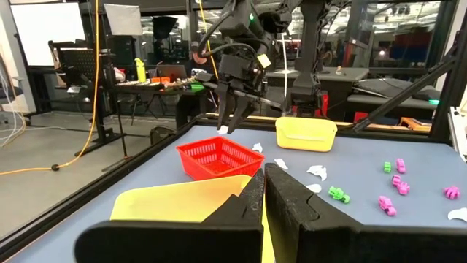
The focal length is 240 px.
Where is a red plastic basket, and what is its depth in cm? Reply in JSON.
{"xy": [216, 158], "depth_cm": 54.4}
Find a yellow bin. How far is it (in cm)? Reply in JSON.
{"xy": [294, 138], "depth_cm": 60.3}
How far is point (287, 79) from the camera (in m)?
1.073
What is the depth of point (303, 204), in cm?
6.7
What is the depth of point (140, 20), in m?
3.013
